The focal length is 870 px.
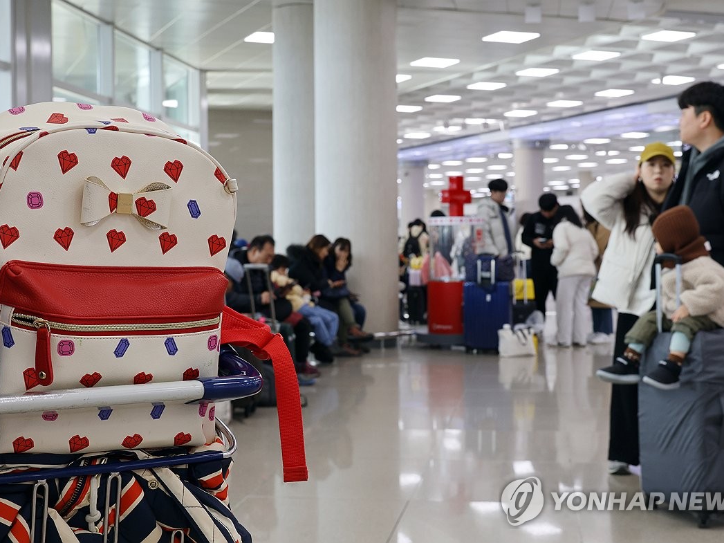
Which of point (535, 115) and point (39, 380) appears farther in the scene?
point (535, 115)

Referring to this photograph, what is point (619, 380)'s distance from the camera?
12.2 feet

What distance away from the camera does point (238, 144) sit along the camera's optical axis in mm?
21318

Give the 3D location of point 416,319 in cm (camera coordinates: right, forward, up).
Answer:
(90, 1451, -79)

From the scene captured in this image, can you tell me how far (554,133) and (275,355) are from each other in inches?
962

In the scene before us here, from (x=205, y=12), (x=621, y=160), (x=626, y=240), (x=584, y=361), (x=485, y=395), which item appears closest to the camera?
(x=626, y=240)

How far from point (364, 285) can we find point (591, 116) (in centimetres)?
1400

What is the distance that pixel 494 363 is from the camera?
8.81 m

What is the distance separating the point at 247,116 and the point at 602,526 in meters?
19.0

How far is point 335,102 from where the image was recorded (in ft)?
33.1

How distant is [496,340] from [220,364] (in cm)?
818

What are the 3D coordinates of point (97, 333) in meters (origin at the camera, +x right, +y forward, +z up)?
(-0.41, 1.33, -0.10)

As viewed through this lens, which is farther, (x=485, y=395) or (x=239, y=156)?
(x=239, y=156)

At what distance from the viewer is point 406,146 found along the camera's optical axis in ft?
95.4

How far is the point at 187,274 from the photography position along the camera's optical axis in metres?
1.42

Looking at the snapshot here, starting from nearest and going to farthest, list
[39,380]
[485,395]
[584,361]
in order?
[39,380] < [485,395] < [584,361]

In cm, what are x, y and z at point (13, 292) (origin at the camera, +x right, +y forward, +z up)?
(-52, 129, -3)

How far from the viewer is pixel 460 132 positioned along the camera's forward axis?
26.1 m

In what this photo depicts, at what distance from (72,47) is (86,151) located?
1236 cm

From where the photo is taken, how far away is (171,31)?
549 inches

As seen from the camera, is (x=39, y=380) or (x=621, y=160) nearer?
(x=39, y=380)

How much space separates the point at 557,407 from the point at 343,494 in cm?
275

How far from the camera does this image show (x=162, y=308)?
139 cm
